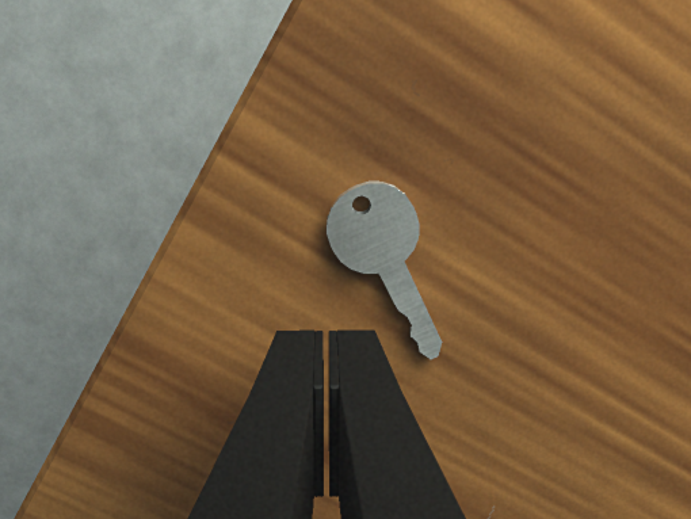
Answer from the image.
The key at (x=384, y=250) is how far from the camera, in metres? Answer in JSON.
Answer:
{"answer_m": 0.113}
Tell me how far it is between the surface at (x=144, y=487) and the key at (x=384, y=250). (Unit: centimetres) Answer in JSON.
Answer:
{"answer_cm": 8.8}
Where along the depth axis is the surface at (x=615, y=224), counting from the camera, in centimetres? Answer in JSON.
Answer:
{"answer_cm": 11.7}
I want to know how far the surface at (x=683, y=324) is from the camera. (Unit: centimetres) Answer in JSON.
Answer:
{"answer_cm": 12.4}
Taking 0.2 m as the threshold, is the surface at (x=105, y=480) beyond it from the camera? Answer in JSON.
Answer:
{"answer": false}
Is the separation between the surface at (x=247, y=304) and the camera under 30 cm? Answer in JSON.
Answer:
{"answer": true}
